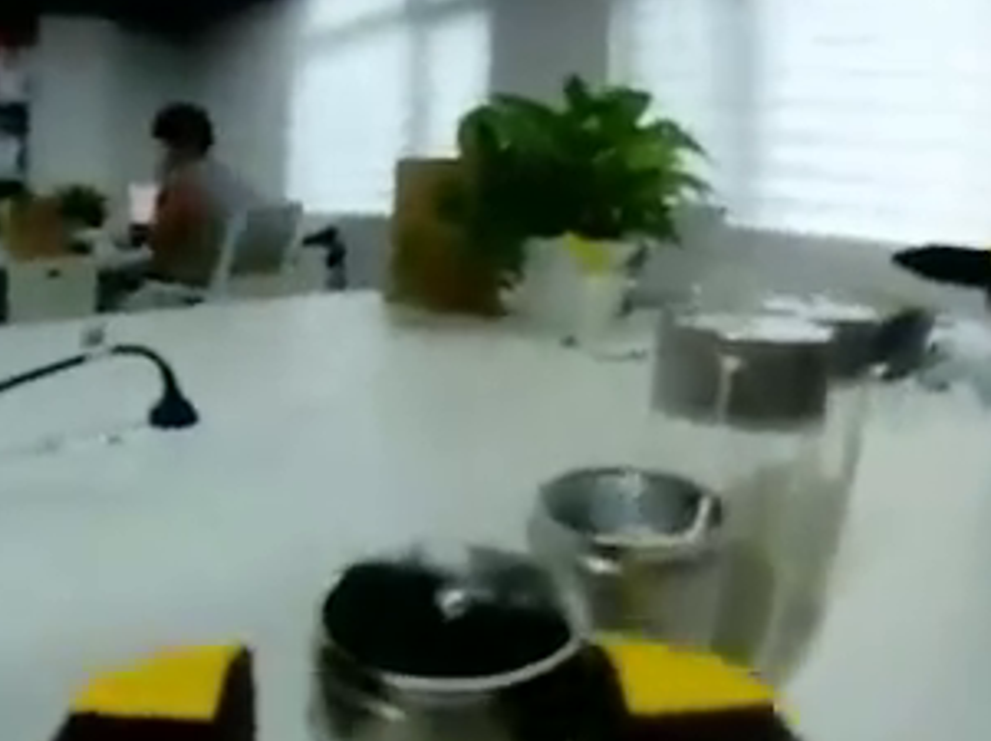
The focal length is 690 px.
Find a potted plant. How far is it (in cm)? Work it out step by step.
Location: (571, 182)
Endpoints: (471, 114), (639, 246)
Size in pixels = √((639 - 471)² + (246 - 114)²) = 214 px
True size ≈ 31.3 cm
Distance = focal length × true size / size in pixels = 690 × 31.3 / 214 = 100.9 cm
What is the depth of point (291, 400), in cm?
55.6
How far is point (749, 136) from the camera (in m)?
2.229
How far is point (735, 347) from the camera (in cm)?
17.0
